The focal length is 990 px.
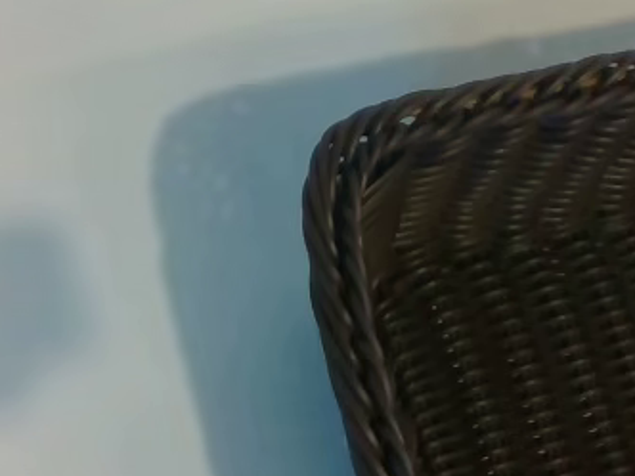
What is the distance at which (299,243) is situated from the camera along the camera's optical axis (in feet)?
0.893

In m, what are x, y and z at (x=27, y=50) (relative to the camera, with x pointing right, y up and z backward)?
(-0.078, 0.051, -0.279)

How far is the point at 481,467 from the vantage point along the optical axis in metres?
0.254

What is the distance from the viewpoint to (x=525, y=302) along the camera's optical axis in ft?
0.880

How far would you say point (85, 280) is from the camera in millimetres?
260

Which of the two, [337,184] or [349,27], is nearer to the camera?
[337,184]

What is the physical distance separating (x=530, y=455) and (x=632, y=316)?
1.97 inches

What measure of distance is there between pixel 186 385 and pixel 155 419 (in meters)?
0.011

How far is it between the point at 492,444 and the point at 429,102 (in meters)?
0.093

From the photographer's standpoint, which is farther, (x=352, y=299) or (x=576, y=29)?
(x=576, y=29)

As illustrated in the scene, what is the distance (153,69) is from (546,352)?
13.4cm

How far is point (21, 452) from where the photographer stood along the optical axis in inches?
9.61

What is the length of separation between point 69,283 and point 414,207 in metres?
0.090

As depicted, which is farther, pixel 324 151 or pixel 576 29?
pixel 576 29

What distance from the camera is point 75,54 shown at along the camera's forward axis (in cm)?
28.0

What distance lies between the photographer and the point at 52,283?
0.848ft

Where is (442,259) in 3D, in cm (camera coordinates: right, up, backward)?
(3.4, -0.6, -26.5)

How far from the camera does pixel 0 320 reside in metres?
0.253

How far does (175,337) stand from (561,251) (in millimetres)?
108

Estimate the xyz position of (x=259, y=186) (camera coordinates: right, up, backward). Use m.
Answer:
(-0.016, 0.014, -0.276)

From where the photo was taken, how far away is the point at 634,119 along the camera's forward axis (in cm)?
23.9
